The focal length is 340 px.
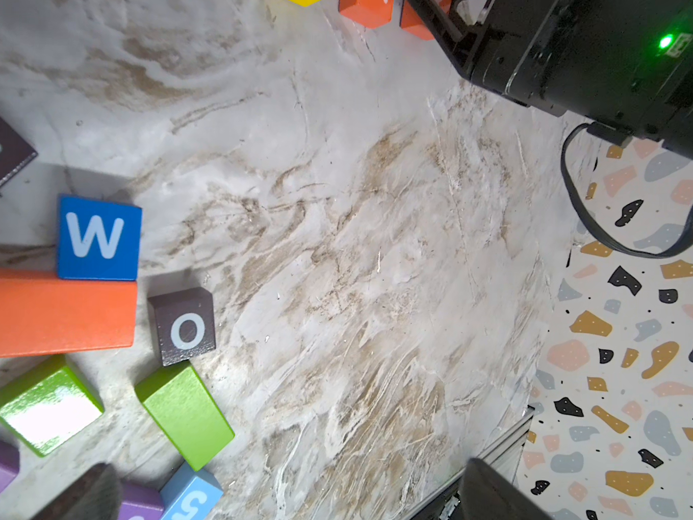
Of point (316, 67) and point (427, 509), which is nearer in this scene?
point (316, 67)

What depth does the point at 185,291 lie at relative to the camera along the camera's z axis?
6.47 inches

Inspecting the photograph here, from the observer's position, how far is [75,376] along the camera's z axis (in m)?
0.13

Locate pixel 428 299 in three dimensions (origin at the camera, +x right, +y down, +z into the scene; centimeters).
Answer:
(7.5, 3.7, 34.6)

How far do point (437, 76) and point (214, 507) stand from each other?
1.083ft

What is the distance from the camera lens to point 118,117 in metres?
0.13

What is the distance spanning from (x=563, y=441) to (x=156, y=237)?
2.614 ft

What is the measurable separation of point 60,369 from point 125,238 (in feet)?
0.19

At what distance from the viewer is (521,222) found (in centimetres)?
46.1

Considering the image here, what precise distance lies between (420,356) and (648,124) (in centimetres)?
24.3

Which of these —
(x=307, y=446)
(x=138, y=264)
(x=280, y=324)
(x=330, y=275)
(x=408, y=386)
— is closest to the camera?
(x=138, y=264)

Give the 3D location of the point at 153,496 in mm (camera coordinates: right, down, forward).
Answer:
(-107, 123, 169)

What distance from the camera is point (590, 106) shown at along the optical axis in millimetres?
187

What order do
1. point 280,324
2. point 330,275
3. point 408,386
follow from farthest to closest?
point 408,386
point 330,275
point 280,324

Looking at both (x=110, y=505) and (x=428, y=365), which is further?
(x=428, y=365)

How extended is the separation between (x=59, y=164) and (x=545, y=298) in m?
0.64

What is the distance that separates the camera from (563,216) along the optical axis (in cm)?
56.6

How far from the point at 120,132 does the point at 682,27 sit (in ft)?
0.73

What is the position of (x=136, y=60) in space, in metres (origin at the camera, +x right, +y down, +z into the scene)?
(-0.088, -0.078, 0.136)

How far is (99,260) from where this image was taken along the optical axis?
0.410 ft

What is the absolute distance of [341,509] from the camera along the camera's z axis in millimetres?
318

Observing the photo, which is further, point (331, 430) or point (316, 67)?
point (331, 430)

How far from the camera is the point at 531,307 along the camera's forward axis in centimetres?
56.0
